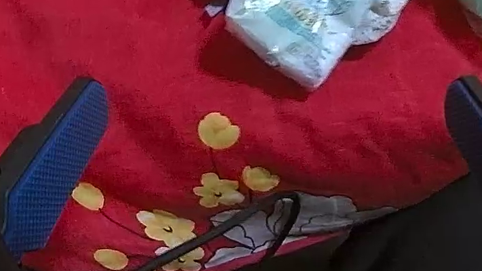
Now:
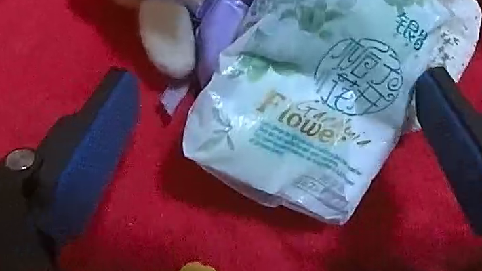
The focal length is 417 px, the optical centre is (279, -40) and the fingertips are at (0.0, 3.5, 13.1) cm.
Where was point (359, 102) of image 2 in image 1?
[330, 6]
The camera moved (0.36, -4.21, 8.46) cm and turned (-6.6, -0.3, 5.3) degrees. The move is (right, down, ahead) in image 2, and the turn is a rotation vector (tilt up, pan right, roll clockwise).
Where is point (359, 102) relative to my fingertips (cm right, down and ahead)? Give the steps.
Match in image 1: (330, 6)
Lens distortion: small
Corrected for the turn = (330, 6) rotated by (6.6, 0.3, -5.3) degrees = (334, -47)
Shift in y = -47 - 102 = -149 px
Pixels from centre = -47 - (-40) = -7 px
Depth = (focal length * move down - pixels from centre * move ahead) / shift = (417 * (-4.21) - (-7) * 8.46) / (-149) = (-1755.57 - (-59.22)) / (-149) = -1696.35 / (-149) = 11.4 cm
Right of the camera ≈ 2.3 cm
Down from the camera ≈ 4.1 cm
From the fingertips = (right, down, depth) - fingertips = (2.3, 4.1, 11.4) - (0.0, 3.5, 13.1) = (2.3, 0.6, -1.7) cm
Would closing now pinch that exact spot? maybe
